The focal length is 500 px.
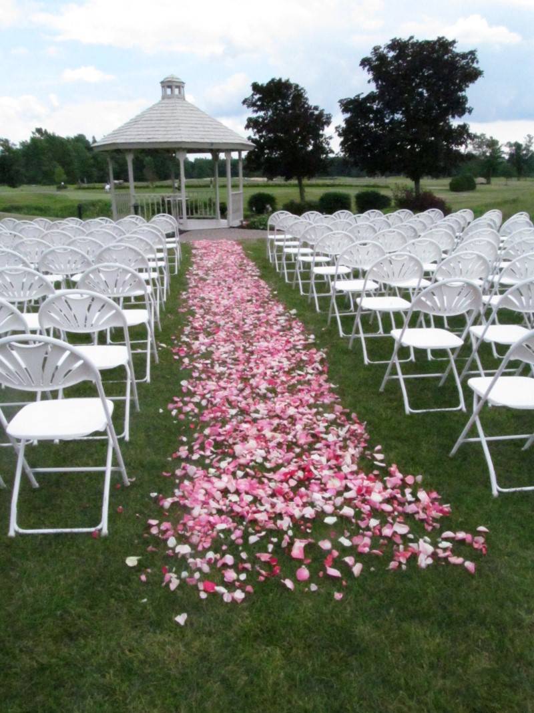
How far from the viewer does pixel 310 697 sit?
1.89m

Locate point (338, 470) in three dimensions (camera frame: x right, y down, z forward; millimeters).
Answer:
(475, 751, 3340)

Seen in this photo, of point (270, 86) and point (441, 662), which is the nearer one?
point (441, 662)

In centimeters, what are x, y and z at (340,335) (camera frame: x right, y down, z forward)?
(87, -24, 596)

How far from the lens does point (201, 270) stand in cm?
1044

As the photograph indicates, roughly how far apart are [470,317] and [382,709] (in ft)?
9.85

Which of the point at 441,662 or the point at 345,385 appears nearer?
the point at 441,662

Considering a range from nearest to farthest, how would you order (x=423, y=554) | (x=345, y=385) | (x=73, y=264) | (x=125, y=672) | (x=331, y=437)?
1. (x=125, y=672)
2. (x=423, y=554)
3. (x=331, y=437)
4. (x=345, y=385)
5. (x=73, y=264)

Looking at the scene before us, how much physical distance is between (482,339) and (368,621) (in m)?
2.31

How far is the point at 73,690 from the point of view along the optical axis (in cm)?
192

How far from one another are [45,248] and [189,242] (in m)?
8.94

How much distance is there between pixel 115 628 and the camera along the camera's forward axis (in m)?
2.17

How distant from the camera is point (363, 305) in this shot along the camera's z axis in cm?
479

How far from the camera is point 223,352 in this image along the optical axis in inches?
216

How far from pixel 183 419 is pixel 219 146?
1529cm

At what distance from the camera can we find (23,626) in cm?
218

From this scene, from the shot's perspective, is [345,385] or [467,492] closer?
[467,492]

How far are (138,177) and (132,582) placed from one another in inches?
1514

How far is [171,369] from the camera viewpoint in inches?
200

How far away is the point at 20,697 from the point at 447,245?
6.46 meters

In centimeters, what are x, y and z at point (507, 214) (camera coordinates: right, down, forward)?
(795, -468, 1667)

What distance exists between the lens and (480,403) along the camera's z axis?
2.97 metres

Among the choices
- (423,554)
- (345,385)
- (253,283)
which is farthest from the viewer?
(253,283)
